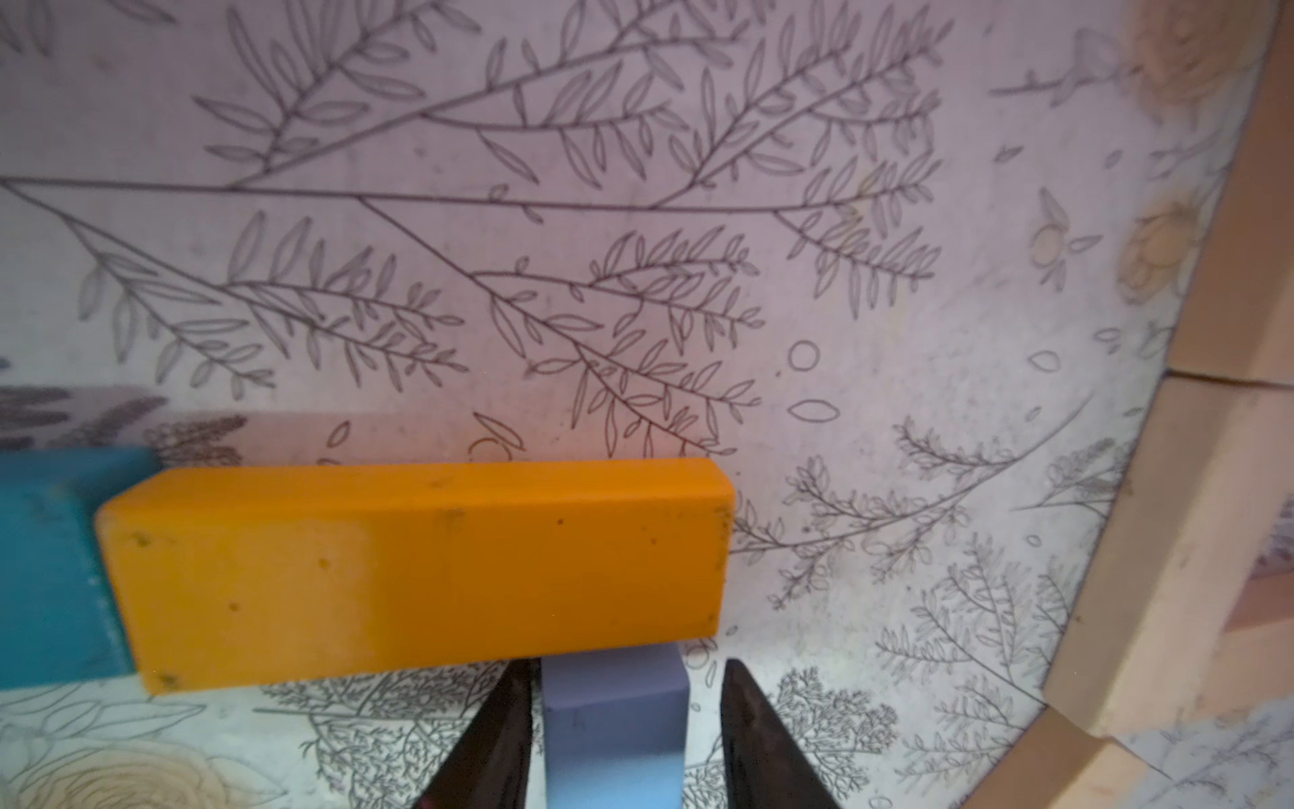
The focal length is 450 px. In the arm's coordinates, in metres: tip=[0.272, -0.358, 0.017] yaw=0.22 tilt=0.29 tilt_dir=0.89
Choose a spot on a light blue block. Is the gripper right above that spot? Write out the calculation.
Light blue block: pixel (612, 729)
Going straight down, the gripper lands at: (630, 675)
Gap right in the picture ≈ -0.007 m
Gap up in the picture ≈ 0.007 m, after correcting for the viewing angle (in raw pixels, the point is below the landing spot)
Picture right, in the arm's axes = (cos(yaw), sin(yaw)) = (cos(0.22), sin(0.22)) = (0.976, 0.218)
Picture up, in the arm's axes = (-sin(yaw), cos(yaw)) = (-0.218, 0.976)
Move = gap right × picture right + gap up × picture up = -0.007 × (0.976, 0.218) + 0.007 × (-0.218, 0.976) = (-0.008, 0.005) m
Goal = tip + move = (0.272, -0.358) + (-0.008, 0.005) = (0.264, -0.353) m
Distance to move = √((-0.008)² + 0.005²) = 0.009 m
Lined up (within 0.02 m)? 0.009 < 0.02, so yes
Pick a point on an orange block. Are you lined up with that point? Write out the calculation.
Orange block: pixel (420, 567)
Going straight down, the gripper lands at: (630, 675)
Gap right in the picture ≈ -0.035 m
Gap up in the picture ≈ 0.036 m
Picture right, in the arm's axes = (cos(yaw), sin(yaw)) = (cos(0.22), sin(0.22)) = (0.976, 0.218)
Picture up, in the arm's axes = (-sin(yaw), cos(yaw)) = (-0.218, 0.976)
Move = gap right × picture right + gap up × picture up = -0.035 × (0.976, 0.218) + 0.036 × (-0.218, 0.976) = (-0.042, 0.028) m
Goal = tip + move = (0.272, -0.358) + (-0.042, 0.028) = (0.230, -0.330) m
Distance to move = √((-0.042)² + 0.028²) = 0.050 m
Lined up (within 0.02 m)? 0.050 ≥ 0.02, so no
